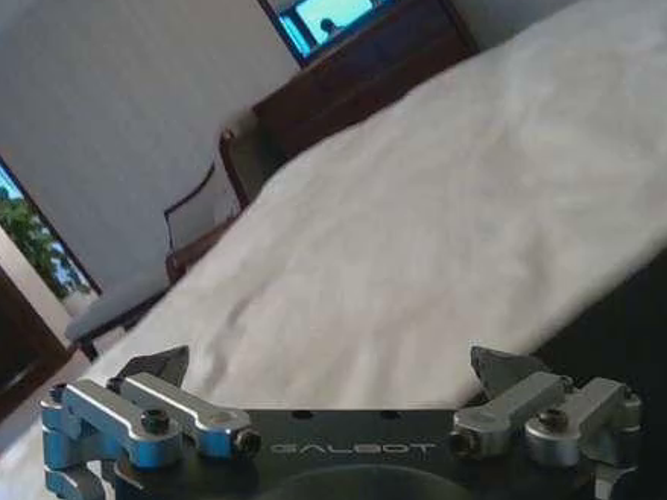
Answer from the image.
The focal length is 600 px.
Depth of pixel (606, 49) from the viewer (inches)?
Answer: Close to 25.9in.
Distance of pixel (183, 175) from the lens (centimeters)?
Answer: Estimated at 398.4cm.
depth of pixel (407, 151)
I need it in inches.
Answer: Roughly 33.3in.
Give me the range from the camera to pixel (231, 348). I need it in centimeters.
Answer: Estimated at 55.3cm.
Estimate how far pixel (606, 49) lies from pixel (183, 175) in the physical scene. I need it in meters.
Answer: Somewhere around 3.591m.
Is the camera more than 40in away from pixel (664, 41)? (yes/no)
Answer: no
